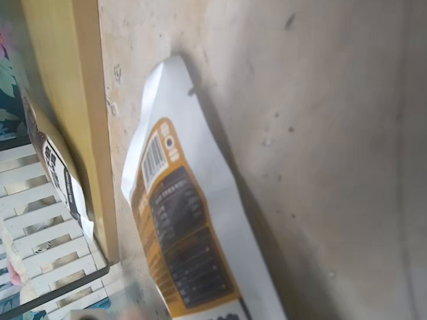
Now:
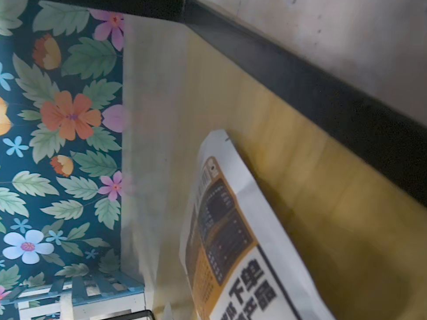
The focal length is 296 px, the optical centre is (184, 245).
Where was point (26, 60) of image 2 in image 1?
out of view
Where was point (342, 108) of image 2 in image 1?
out of view
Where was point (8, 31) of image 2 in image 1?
out of view
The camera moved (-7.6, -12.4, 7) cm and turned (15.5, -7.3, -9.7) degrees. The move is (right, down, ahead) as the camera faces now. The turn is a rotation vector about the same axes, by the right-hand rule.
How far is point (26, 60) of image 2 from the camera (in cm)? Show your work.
In image 1: out of view, so can't triangulate
Depth: about 37.7 cm
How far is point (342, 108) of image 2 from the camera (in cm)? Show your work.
In image 1: out of view, so can't triangulate
Depth: about 8.7 cm
